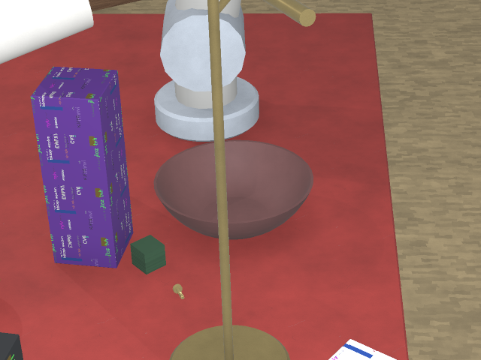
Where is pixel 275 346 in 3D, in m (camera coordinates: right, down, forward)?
(0.033, 0.159, 1.047)

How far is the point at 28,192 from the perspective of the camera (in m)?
1.325

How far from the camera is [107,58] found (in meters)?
1.644

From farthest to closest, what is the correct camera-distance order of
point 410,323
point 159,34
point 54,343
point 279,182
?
point 410,323 → point 159,34 → point 279,182 → point 54,343

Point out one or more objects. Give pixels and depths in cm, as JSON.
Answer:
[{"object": "box", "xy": [83, 165], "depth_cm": 112.3}]

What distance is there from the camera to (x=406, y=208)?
247.5 cm

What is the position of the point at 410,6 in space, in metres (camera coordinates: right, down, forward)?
(0.537, -0.549, 3.467)

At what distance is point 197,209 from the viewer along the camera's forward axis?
1272mm

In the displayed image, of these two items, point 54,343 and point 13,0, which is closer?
point 13,0

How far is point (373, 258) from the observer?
1189mm

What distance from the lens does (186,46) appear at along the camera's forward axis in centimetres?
135.6

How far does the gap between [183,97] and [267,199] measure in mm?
219

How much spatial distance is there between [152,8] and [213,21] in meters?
2.713

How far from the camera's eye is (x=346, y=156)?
54.17 inches

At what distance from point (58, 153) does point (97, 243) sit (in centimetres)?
11.3

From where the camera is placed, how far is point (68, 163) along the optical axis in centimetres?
112.4

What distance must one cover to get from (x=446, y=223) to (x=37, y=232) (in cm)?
135.6

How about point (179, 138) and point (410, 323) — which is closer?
point (179, 138)
